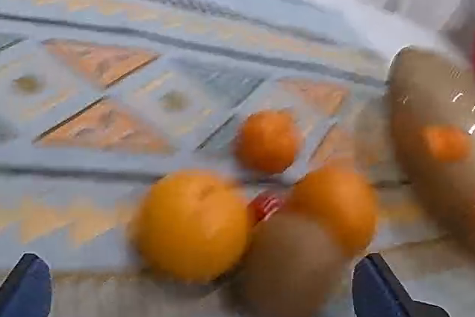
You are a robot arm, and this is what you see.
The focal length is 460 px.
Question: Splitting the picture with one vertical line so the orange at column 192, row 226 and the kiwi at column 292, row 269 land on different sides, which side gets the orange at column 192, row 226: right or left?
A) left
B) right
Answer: A)

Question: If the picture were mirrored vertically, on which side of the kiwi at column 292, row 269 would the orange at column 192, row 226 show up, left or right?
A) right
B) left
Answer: B)

